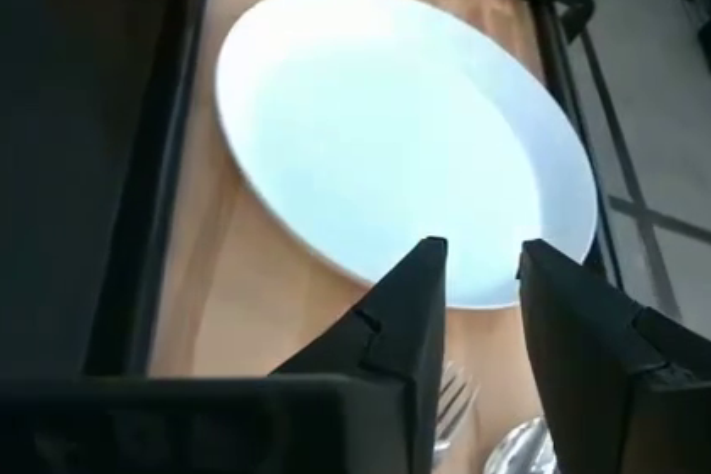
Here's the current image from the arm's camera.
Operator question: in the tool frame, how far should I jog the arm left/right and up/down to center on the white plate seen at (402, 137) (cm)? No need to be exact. To line the gripper up with the white plate seen at (402, 137) in its own frame, it should move 4 cm left and 5 cm down.
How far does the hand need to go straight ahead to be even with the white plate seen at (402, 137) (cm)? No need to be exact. The gripper's remaining advance to be level with the white plate seen at (402, 137) is 26 cm.
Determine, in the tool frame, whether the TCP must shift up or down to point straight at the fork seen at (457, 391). In the gripper frame, the vertical direction toward the fork seen at (457, 391) is down.
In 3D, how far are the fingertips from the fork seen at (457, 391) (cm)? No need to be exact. Measured from the fingertips, the fork seen at (457, 391) is 19 cm away.
